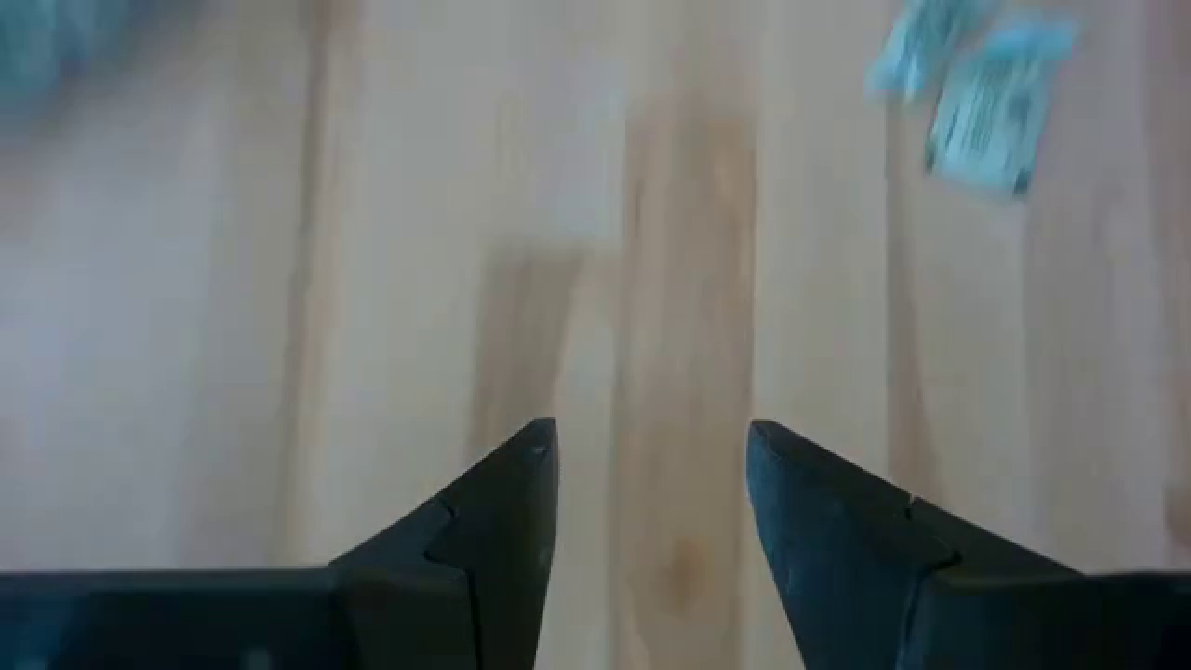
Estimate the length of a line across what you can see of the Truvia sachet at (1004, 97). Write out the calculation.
Actual span ≈ 3.7 cm
Opposite edges: (945, 79), (1046, 111)
Span in the image = √((1046 - 945)² + (111 - 79)²) = 106 px
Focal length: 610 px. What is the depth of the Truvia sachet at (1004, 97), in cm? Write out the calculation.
Depth = focal length · actual span / span in the image = 610 · 3.7 / 106 = 21.3 cm
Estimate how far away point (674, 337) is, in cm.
18.9
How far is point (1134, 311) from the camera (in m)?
0.195
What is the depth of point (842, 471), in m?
0.083
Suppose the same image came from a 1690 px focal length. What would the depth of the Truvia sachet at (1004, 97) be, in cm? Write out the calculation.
Depth = focal length · actual span / span in the image = 1690 · 3.7 / 106 = 59.0 cm
